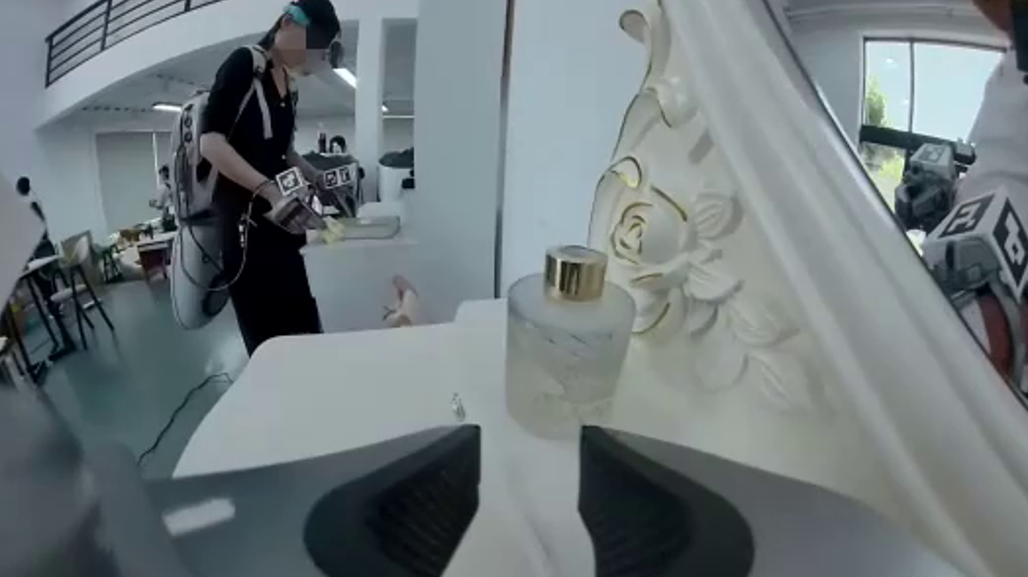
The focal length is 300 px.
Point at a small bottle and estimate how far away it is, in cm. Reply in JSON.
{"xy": [569, 322], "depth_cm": 15.1}
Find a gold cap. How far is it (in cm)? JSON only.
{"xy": [575, 269], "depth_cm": 15.2}
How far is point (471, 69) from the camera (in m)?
0.77
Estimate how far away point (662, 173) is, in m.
0.20
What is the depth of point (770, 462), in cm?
13.3
